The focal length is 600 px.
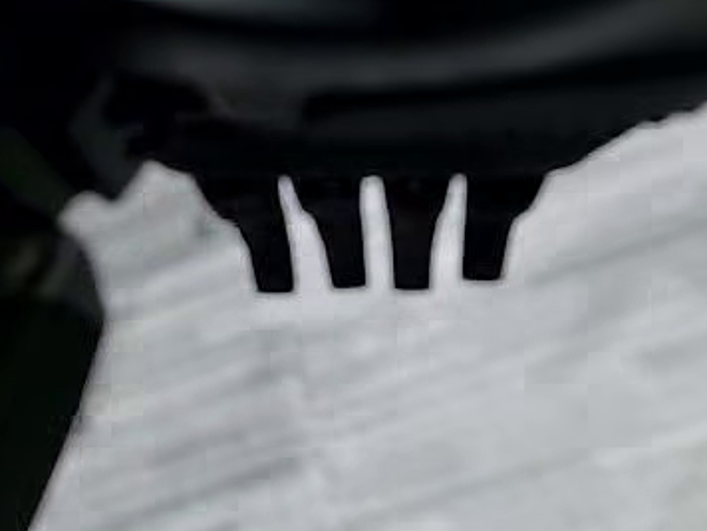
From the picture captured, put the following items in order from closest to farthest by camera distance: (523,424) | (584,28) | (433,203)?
1. (584,28)
2. (433,203)
3. (523,424)

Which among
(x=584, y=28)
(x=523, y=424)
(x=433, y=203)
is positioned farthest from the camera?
(x=523, y=424)

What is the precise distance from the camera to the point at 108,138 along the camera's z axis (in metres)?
0.068

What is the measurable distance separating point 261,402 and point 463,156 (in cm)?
73.3

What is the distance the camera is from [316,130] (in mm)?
67

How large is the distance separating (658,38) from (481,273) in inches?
3.23

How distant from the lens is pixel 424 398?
72.0 centimetres

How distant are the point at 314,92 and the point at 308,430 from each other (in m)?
0.723

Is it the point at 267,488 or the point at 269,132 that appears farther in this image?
the point at 267,488

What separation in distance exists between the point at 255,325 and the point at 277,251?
0.671m

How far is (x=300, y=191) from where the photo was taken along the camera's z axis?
0.413 feet

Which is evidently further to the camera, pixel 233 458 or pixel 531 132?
pixel 233 458

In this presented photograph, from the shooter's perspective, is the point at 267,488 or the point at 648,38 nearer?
the point at 648,38

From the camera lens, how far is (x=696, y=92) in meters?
0.061

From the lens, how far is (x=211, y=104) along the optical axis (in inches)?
2.54

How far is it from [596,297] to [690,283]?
0.343 feet

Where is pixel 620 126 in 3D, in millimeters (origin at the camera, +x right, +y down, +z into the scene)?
(30, -16, 67)

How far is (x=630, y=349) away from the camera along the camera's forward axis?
0.669 metres

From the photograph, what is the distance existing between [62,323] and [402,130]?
0.042m

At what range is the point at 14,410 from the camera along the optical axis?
0.066 m

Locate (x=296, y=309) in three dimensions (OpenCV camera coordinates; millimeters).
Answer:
(-74, 58, 792)

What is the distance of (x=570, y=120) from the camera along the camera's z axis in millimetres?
65

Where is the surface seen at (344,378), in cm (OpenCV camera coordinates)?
(-1.1, 14.4, 75.2)
